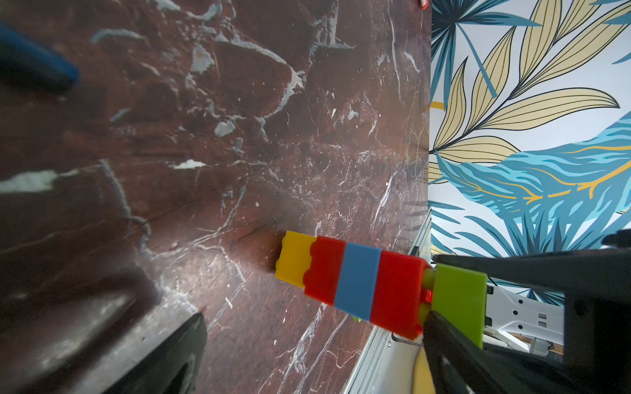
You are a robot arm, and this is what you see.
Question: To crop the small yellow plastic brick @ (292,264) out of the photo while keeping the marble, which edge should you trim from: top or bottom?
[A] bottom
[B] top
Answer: [A] bottom

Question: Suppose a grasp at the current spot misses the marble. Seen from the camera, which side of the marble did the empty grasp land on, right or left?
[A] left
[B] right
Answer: [B] right

